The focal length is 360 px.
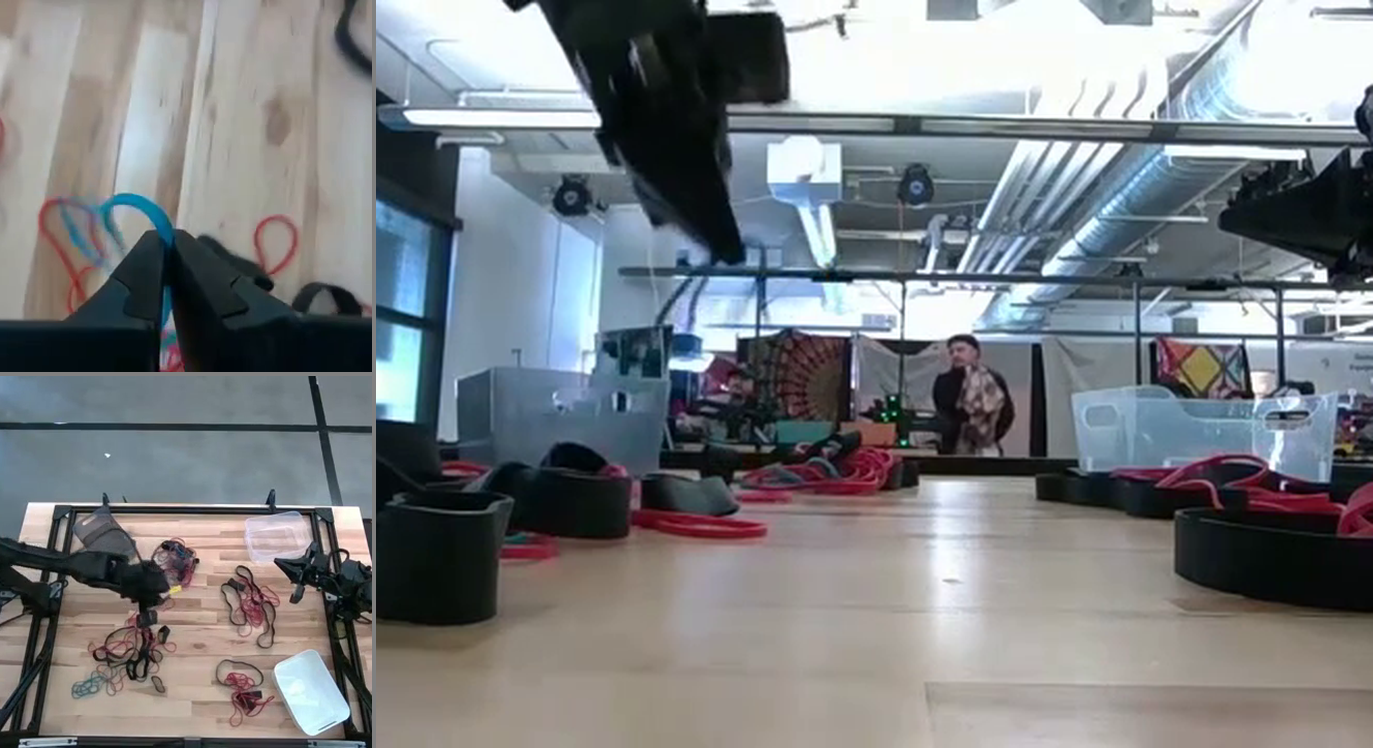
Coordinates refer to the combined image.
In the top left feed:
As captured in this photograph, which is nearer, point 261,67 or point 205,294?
point 205,294

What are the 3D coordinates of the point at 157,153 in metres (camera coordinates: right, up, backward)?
(-0.020, 0.022, -0.247)

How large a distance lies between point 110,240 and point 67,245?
0.03 metres

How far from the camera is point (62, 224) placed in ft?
0.73

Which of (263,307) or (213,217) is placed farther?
(213,217)

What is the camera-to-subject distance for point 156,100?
253 millimetres

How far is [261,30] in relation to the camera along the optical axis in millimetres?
283

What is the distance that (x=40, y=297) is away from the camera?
21.3 cm

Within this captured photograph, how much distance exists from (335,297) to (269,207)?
6.9cm

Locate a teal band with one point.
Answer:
[154, 214]

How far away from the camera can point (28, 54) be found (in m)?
0.24

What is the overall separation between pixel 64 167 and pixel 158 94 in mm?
83

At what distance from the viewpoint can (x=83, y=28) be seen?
0.820 feet

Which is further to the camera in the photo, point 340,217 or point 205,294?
point 340,217

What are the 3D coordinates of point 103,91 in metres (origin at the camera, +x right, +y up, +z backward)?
(-0.057, 0.065, -0.245)

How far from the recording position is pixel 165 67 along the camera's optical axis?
259mm

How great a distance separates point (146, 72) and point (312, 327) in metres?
0.24

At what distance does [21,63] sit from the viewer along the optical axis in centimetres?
23.5
